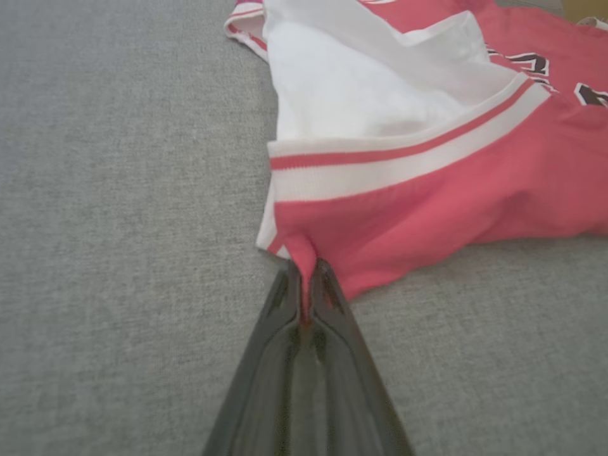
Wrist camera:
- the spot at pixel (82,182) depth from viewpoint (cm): 11.0
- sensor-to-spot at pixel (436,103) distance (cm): 13.2
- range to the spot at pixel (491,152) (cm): 12.4
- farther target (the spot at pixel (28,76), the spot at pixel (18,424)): spot at pixel (28,76)
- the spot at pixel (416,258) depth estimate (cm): 10.5
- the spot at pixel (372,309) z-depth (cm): 10.0
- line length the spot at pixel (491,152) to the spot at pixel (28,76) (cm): 20.7
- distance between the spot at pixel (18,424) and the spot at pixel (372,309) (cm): 10.2
